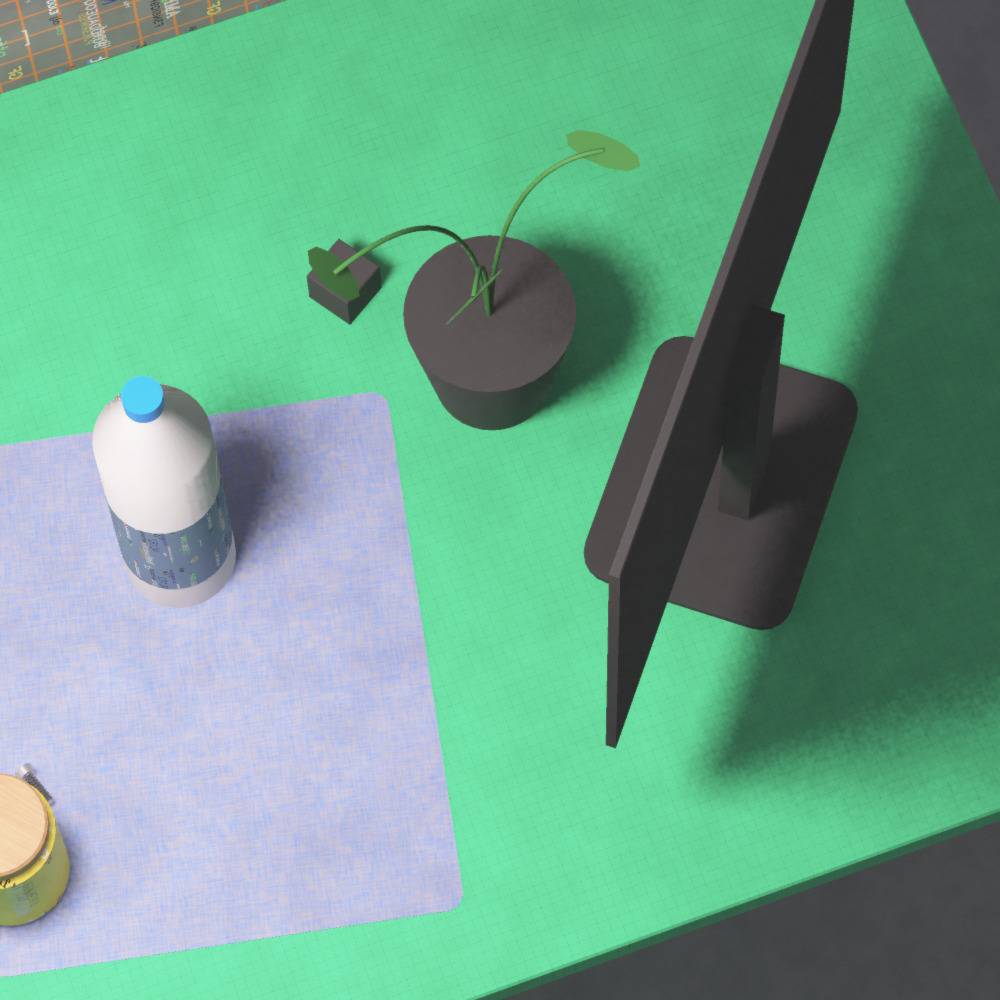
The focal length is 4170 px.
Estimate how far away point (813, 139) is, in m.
3.128
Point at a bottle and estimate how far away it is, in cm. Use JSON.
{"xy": [165, 493], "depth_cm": 304.7}
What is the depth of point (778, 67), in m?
3.434
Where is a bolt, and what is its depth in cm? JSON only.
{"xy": [32, 780], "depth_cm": 319.5}
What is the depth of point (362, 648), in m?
3.244
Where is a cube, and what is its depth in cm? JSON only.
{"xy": [362, 274], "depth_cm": 332.2}
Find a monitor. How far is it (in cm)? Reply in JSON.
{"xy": [727, 416], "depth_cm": 310.0}
